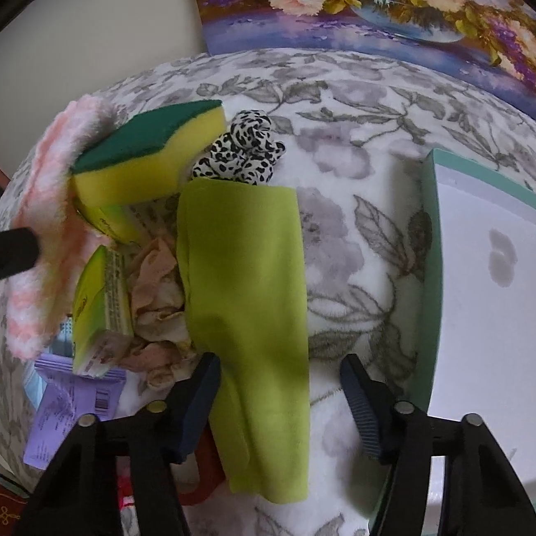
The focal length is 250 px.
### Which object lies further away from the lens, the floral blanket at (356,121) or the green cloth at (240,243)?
the floral blanket

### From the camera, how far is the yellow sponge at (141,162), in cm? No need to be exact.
9cm

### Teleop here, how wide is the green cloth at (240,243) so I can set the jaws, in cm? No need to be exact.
5cm

